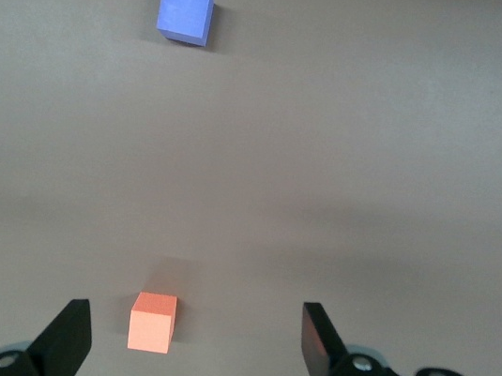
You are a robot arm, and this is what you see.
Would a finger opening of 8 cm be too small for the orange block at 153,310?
no
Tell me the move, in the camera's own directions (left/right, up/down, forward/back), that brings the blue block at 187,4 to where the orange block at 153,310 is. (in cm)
left 5.9 cm, down 41.4 cm, forward 8.7 cm
